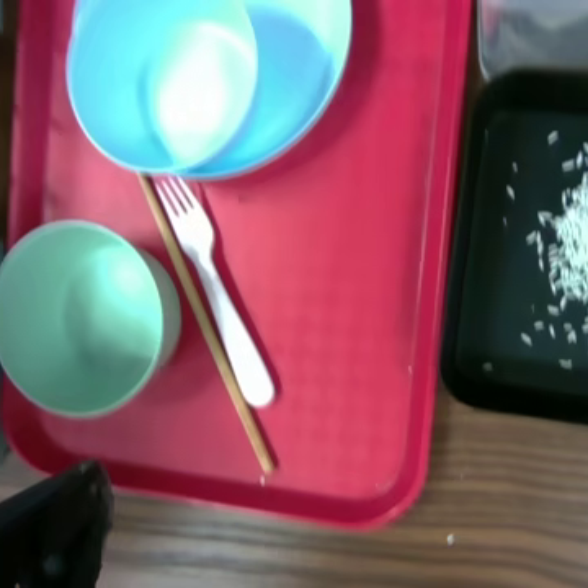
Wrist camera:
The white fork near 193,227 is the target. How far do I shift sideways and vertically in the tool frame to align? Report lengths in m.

left by 0.114 metres, down by 0.034 metres

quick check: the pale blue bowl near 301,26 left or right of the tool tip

left

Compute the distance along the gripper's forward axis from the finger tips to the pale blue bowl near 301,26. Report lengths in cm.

29.8 centimetres

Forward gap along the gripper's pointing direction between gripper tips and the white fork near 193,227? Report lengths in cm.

26.2 centimetres

